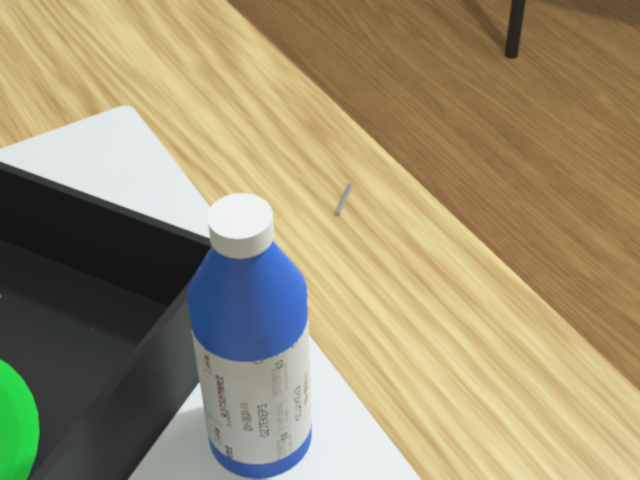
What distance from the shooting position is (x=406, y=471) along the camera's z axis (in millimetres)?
594

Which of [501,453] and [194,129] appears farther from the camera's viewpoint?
[194,129]

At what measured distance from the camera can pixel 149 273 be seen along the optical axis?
0.665 m

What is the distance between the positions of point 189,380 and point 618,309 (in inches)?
48.75

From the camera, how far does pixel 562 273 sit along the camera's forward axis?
1787mm

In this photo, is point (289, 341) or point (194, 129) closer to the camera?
point (289, 341)

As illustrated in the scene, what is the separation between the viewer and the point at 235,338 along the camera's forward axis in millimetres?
507

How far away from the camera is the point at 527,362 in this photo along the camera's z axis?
649 millimetres

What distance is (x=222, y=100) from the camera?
0.837 m

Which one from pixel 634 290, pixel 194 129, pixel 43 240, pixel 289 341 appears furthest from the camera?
pixel 634 290

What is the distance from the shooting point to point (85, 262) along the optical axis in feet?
2.272

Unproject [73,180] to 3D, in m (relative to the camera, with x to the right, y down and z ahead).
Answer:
(-0.179, -0.043, 0.771)

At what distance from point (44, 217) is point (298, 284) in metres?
0.234

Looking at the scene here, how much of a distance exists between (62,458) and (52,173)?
0.310 m

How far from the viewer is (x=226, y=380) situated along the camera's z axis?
532mm

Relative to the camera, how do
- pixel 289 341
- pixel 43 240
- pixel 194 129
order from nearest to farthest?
1. pixel 289 341
2. pixel 43 240
3. pixel 194 129

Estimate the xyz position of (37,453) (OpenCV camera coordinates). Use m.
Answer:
(-0.160, 0.121, 0.603)

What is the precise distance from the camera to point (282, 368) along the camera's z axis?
1.741 feet

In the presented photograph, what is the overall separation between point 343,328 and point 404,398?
65 millimetres

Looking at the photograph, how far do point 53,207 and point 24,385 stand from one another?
0.382 ft

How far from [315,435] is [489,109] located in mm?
1571

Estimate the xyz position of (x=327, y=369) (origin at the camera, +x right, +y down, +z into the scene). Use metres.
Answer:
(0.005, 0.079, 0.646)

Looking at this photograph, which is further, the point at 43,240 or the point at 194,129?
the point at 194,129
